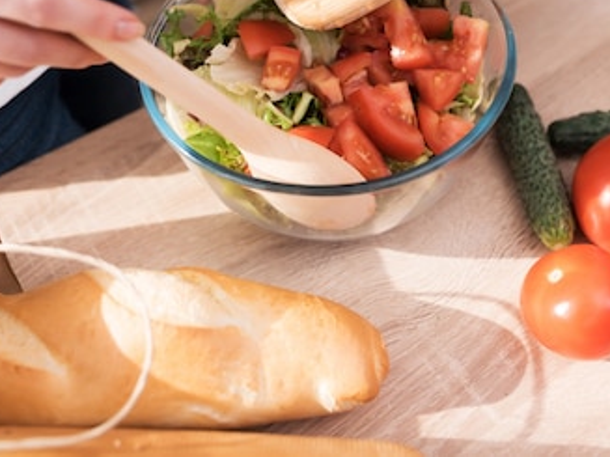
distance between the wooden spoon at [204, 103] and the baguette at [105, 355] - 5.8 inches
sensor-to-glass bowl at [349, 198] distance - 36.7 inches
